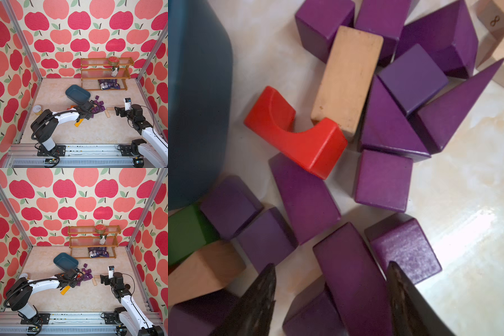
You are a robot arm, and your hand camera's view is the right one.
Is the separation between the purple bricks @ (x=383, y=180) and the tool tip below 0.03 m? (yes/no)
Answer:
No
